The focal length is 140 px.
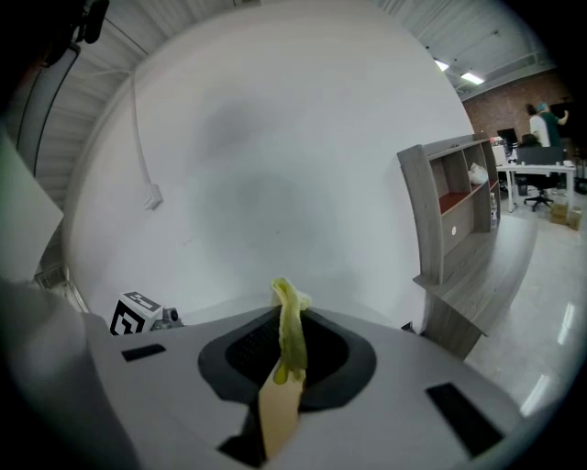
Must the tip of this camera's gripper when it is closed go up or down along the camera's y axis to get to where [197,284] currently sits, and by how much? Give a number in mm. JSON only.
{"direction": "down", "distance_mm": 161}

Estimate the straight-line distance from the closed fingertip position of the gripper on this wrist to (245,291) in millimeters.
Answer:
519

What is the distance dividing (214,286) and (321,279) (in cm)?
46.9

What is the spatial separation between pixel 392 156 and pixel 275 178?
18.64 inches

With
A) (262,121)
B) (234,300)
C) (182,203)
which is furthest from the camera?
(234,300)

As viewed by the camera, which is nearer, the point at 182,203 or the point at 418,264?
the point at 182,203

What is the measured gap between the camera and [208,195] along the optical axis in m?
0.461

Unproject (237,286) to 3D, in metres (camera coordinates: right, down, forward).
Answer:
(-0.240, 0.210, 0.546)

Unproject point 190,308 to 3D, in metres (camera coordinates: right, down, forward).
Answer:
(-0.543, 0.375, 0.579)

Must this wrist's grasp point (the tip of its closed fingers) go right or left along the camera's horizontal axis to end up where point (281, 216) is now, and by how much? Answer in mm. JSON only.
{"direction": "left", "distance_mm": 38}

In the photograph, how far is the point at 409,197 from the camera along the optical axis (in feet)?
1.564

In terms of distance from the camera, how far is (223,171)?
442mm

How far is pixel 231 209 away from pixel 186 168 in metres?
0.262

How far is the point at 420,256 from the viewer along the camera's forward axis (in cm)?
53.4

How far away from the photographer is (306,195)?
473 millimetres

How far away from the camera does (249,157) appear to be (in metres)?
0.435

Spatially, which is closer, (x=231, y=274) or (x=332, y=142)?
(x=332, y=142)

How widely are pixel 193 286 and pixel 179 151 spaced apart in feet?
1.967

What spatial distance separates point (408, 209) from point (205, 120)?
908mm

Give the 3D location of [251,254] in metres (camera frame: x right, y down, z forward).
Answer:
(-0.161, 0.066, 0.516)

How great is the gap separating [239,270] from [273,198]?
31.2 cm

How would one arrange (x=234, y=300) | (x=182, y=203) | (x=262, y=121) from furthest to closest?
1. (x=234, y=300)
2. (x=182, y=203)
3. (x=262, y=121)

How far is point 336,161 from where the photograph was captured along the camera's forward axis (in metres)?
0.446

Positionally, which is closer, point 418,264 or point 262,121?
point 262,121

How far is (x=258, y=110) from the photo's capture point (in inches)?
15.47

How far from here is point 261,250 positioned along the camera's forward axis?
513 millimetres

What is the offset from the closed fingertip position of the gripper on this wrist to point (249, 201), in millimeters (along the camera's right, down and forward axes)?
(-149, -182, 366)
